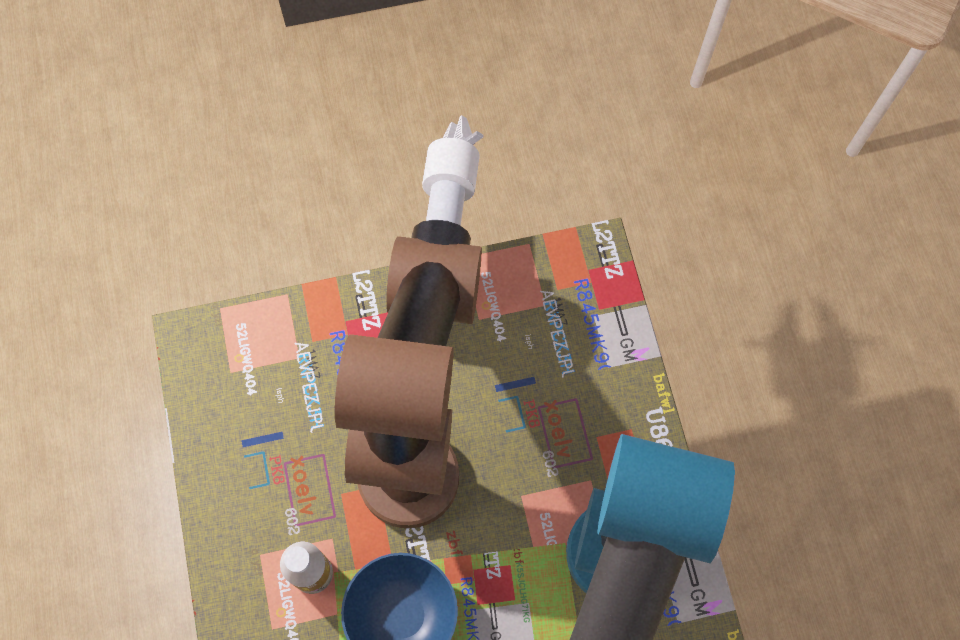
For this image, determine the depth of the bottle near (306, 567). Round it.
That's 5 ft.

Of the surface at (43, 436) and the bowl near (399, 601), which is a longer way from the camera?
The surface at (43, 436), I'd say.

Report the depth value at the surface at (408, 219). Round it.
Somewhere near 8 ft.

i need the depth for the surface at (271, 186)
Round it.
I'd estimate 8 ft.

So how far away from us is the surface at (443, 177) in this picture? Round it.
5 ft from the camera.

